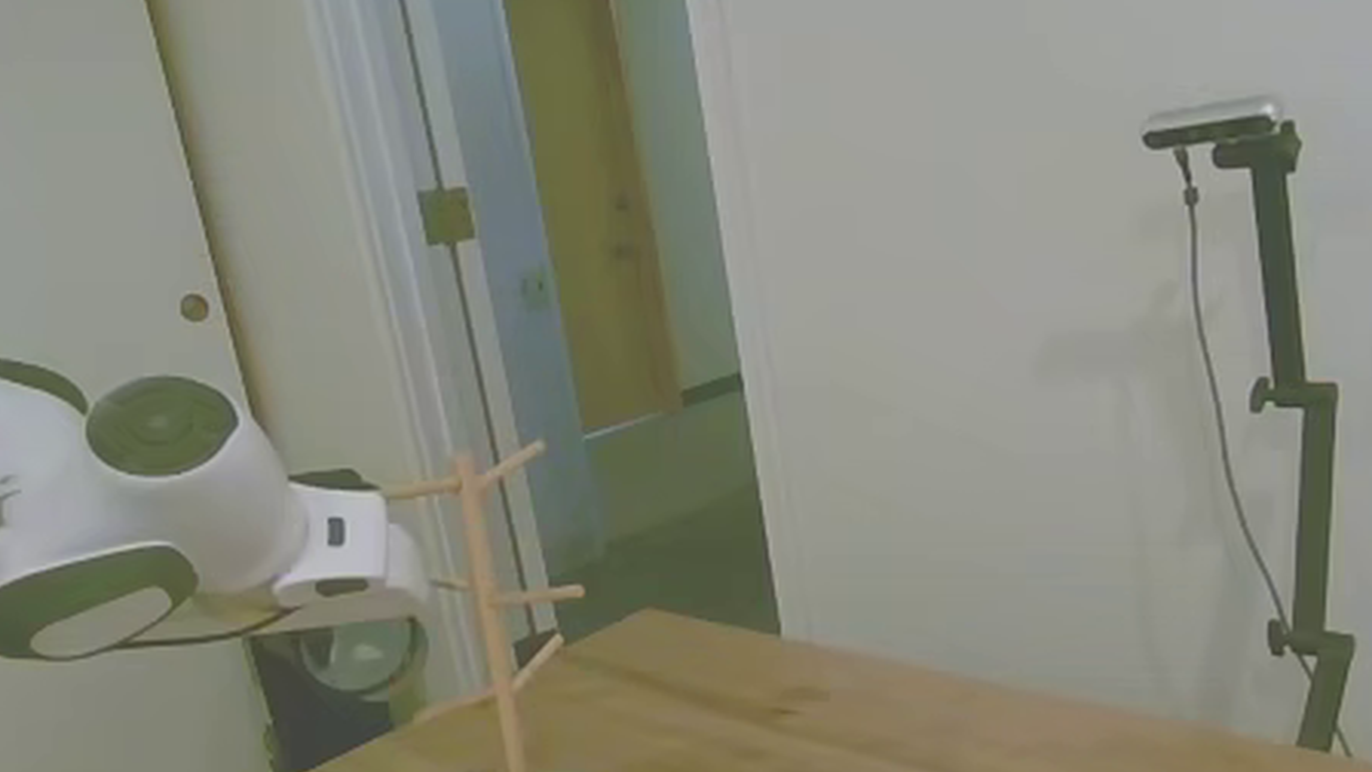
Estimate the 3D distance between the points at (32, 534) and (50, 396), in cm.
10.6
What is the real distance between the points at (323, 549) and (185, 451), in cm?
14.8
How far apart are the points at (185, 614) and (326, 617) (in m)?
0.09
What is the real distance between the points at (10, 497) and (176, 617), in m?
0.18
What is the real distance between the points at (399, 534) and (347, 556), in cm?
5.4
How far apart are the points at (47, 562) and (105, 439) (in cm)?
7.1
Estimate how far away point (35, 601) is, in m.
0.63
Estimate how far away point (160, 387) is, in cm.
65.2
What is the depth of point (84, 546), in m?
0.63
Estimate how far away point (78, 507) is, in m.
0.63
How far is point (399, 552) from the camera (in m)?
0.82
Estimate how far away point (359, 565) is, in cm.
77.4
